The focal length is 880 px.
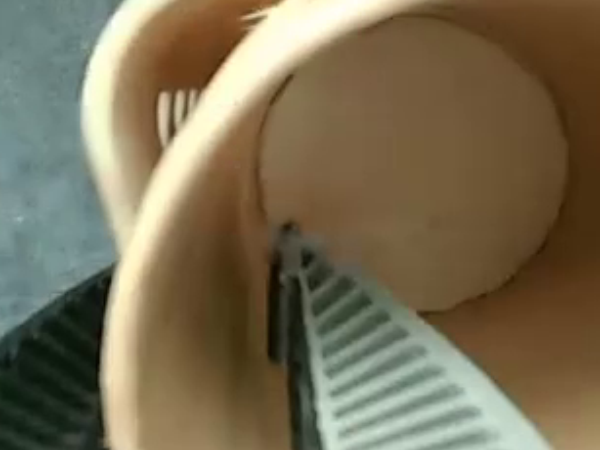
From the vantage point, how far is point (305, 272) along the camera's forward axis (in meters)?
0.121

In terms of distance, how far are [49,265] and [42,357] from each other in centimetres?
14.4

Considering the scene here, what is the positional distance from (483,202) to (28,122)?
12.3 cm

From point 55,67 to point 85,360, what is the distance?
0.481ft

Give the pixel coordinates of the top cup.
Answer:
[499, 315]

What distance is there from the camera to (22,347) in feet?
0.341

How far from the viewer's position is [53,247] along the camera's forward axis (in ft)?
0.793

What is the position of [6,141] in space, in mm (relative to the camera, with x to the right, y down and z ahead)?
(-81, -23, 236)

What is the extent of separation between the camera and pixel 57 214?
0.240 m

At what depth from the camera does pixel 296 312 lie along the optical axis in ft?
0.381

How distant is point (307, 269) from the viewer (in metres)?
0.122

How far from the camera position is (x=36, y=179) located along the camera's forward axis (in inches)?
9.37

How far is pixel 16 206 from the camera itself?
9.41 inches

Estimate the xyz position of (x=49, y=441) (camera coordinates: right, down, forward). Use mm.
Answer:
(-27, 23, 94)
